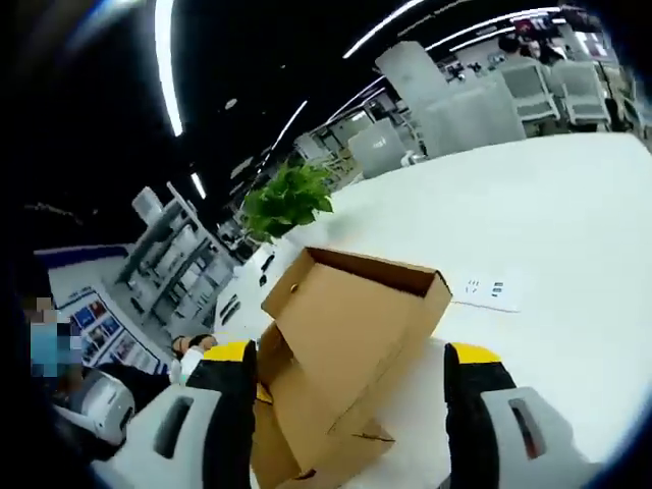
The surface at (x=194, y=253) — depth in cm? Answer: roughly 208.5 cm
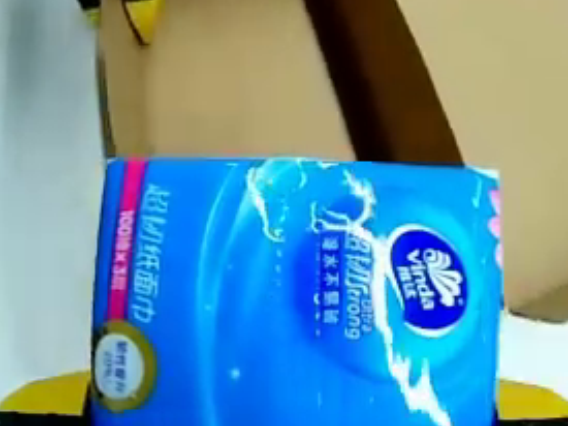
The surface at (x=457, y=379) — depth in cm? Answer: roughly 7.3 cm
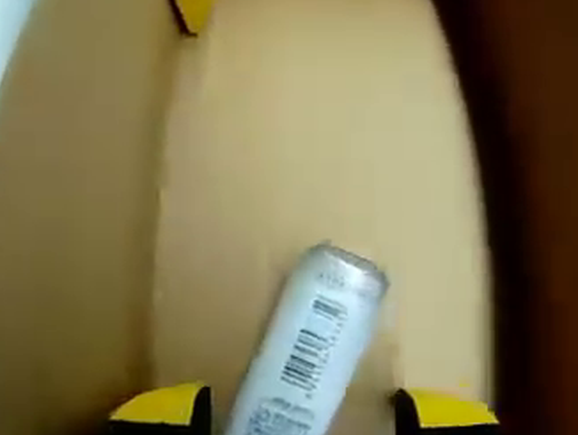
The surface at (x=85, y=265) — depth in cm? Answer: roughly 8.7 cm
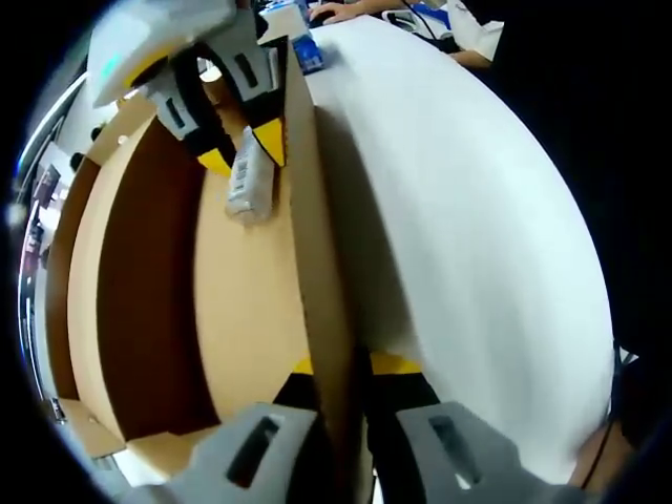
The surface at (x=299, y=234) — depth in cm? Answer: roughly 8.1 cm
